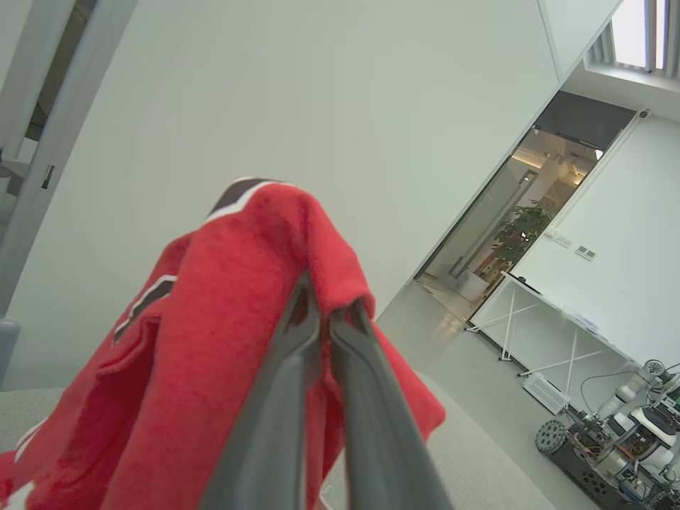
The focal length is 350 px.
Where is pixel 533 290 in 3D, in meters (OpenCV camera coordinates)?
(1.857, 0.339, 3.496)

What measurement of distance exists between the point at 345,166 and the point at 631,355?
3220 millimetres

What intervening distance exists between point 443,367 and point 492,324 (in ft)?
4.526

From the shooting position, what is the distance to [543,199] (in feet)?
12.932

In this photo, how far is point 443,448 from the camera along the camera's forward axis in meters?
0.663

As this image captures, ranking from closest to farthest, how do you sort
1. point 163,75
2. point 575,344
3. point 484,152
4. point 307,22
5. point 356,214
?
1. point 163,75
2. point 307,22
3. point 356,214
4. point 484,152
5. point 575,344

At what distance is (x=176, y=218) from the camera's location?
571 mm

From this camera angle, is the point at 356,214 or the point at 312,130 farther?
the point at 356,214

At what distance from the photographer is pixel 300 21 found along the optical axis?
0.506m

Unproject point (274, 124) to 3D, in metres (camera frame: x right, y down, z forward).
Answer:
(-0.111, -0.221, 0.580)

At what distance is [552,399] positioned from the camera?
2996 mm

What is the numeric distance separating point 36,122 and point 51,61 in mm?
77

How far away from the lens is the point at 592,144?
3576 mm

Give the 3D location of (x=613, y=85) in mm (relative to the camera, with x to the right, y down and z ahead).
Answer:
(2448, -1523, 3211)

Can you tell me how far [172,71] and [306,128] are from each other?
241 millimetres

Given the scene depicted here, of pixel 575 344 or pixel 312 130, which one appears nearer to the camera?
pixel 312 130

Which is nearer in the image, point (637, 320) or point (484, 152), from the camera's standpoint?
point (484, 152)

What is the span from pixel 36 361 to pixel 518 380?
3642 mm

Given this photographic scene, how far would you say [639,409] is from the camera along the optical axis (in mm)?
1837

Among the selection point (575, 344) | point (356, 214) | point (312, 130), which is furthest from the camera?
point (575, 344)

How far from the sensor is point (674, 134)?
9.973 ft

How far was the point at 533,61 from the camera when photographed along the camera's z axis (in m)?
0.901

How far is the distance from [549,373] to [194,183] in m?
3.577
